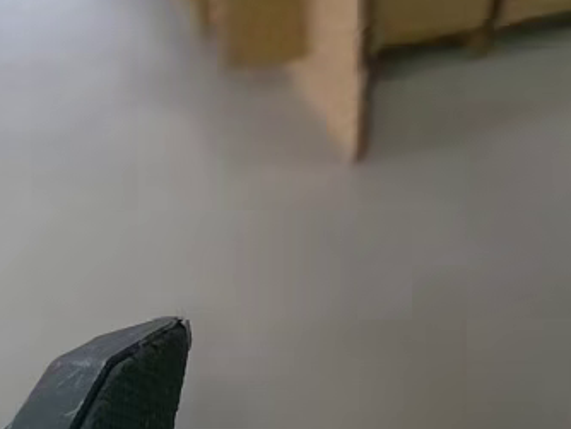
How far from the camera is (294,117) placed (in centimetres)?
17.1

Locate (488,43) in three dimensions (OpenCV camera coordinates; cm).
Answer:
(5.7, -4.8, 18.9)

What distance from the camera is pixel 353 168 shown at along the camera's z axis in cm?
16.0

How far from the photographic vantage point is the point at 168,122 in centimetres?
17.0

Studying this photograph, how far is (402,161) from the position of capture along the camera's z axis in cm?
16.1

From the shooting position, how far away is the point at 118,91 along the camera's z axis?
17.6 cm

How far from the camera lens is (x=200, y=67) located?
182 mm

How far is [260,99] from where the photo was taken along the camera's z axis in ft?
0.572

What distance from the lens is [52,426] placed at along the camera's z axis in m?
0.066

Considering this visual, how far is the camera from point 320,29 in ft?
0.508
